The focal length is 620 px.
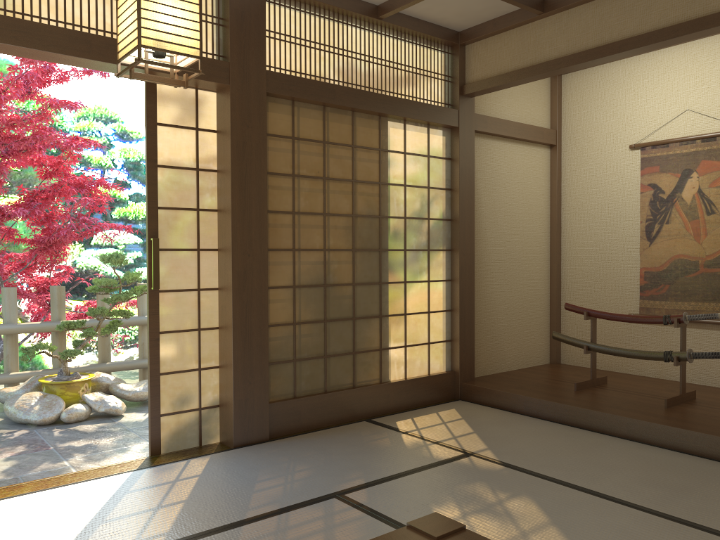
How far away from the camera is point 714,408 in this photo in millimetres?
4229

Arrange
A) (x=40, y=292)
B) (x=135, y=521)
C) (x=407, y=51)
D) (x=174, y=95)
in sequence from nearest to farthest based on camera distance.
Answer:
(x=135, y=521) < (x=174, y=95) < (x=407, y=51) < (x=40, y=292)

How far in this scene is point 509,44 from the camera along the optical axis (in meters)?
4.76

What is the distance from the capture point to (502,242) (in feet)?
18.2

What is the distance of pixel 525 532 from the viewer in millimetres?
2649

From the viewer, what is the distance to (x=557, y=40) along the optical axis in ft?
14.5

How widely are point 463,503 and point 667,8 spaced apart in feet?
10.4

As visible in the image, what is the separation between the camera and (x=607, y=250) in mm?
5613

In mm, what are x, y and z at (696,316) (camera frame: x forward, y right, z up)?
(4240, 2288, -313)

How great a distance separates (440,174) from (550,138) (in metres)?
1.45

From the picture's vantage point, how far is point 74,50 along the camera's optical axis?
10.6 ft

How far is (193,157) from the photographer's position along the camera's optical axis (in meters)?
3.87

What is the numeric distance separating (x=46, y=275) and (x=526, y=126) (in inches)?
278

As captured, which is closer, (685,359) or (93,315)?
(685,359)

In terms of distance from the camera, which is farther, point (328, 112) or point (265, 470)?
point (328, 112)

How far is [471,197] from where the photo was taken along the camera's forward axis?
17.0 feet

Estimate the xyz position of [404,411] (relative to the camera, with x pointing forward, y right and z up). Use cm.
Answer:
(470, 34, -107)

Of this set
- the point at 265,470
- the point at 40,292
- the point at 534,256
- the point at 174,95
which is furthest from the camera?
the point at 40,292

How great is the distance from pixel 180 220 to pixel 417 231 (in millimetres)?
1903

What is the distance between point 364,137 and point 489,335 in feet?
6.86

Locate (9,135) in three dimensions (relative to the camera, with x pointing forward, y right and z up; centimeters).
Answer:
(548, -308, 118)

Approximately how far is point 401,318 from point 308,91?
1833 millimetres

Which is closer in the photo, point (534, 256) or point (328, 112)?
point (328, 112)
